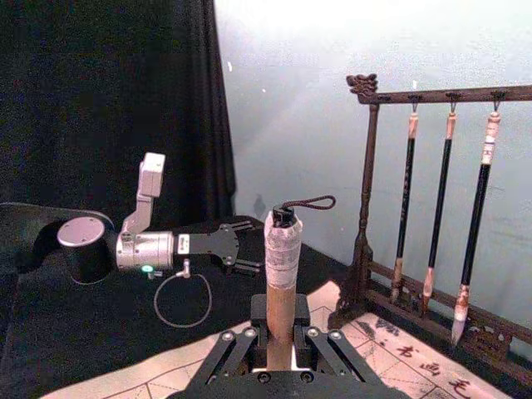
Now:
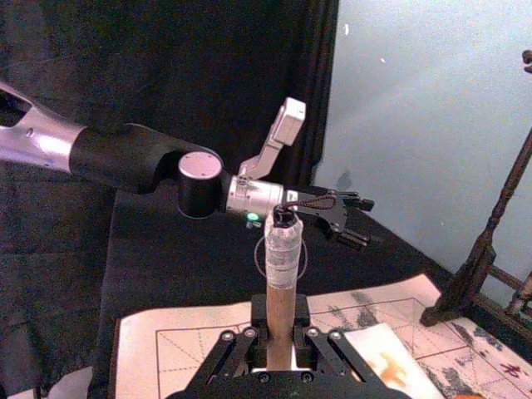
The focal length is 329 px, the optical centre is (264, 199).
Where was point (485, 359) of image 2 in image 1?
[384, 347]
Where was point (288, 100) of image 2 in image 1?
[147, 155]
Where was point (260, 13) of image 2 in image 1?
[143, 65]
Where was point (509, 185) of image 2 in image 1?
[365, 190]
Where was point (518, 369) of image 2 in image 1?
[411, 349]
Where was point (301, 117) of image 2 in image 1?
[158, 169]
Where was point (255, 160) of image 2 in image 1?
[134, 216]
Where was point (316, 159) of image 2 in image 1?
[231, 189]
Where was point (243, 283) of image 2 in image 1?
[155, 336]
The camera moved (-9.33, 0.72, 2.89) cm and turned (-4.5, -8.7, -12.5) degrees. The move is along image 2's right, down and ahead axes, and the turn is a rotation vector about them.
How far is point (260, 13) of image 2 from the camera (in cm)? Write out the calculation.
In image 1: (143, 65)
Lens distortion: small
With the camera's turn undone = (143, 65) rotated by (4.5, 8.7, 12.5) degrees = (227, 22)
Shift in x = 227 - 260 = -33 px
Pixels from centre = 227 - 264 = -37 px
Depth = (focal length * move right - pixels from centre * move ahead) / shift = (329 * (-9.33) - (-37) * 2.89) / (-33) = (-3069.57 - (-106.93)) / (-33) = -2962.64 / (-33) = 89.8 cm
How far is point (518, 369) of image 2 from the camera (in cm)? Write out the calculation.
In image 1: (411, 349)
Lens distortion: small
With the camera's turn undone = (411, 349) rotated by (4.5, 8.7, 12.5) degrees = (432, 363)
Shift in x = 432 - 518 = -86 px
Pixels from centre = 432 - 264 = 168 px
Depth = (focal length * move right - pixels from centre * move ahead) / shift = (329 * (-9.33) - 168 * 2.89) / (-86) = (-3069.57 - 485.52) / (-86) = -3555.09 / (-86) = 41.3 cm
